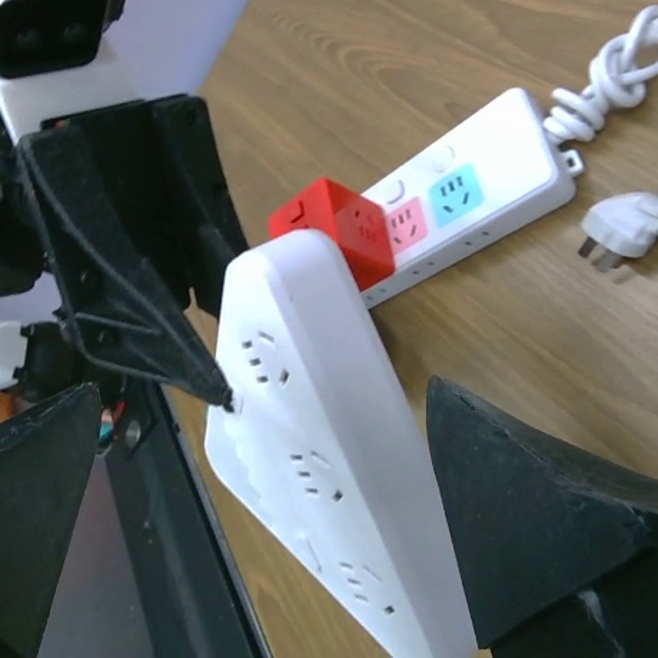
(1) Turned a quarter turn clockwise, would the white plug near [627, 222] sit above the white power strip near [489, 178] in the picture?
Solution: no
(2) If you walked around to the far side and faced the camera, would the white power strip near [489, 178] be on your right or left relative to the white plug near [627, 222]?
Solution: right
